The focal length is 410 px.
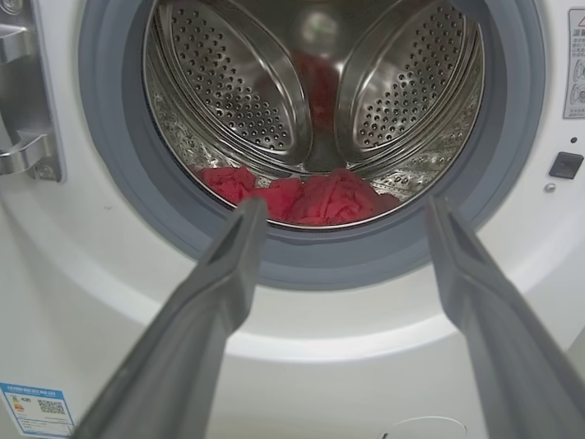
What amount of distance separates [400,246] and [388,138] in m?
0.40

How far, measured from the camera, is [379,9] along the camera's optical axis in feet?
1.96

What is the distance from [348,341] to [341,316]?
32mm

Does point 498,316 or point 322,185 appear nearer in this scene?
point 498,316

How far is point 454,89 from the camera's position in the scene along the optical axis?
2.185 ft

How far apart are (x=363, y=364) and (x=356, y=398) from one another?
6.3 cm

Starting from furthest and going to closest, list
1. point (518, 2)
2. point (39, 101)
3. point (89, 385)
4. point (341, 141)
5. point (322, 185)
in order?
point (341, 141) → point (322, 185) → point (89, 385) → point (39, 101) → point (518, 2)

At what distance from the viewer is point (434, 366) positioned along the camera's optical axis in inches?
16.72

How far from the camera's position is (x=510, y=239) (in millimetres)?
348

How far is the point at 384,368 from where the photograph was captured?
1.413 ft

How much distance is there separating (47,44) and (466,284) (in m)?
0.32

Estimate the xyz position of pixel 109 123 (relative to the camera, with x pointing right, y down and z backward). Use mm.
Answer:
(-135, -72, -313)

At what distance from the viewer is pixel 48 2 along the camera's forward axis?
0.878 feet

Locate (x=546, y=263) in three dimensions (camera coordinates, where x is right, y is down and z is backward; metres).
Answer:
(0.231, 0.041, -0.342)

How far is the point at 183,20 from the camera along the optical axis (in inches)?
25.01

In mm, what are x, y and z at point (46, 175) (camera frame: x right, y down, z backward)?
(-191, -35, -339)

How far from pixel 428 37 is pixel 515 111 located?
413 millimetres

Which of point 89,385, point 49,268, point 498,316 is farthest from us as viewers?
point 89,385

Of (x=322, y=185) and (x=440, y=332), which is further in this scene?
(x=322, y=185)

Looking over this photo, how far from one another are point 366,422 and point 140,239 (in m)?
0.34

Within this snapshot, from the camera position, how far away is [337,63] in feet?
2.14

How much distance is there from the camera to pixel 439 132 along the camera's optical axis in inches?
26.52

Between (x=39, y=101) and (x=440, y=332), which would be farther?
(x=440, y=332)
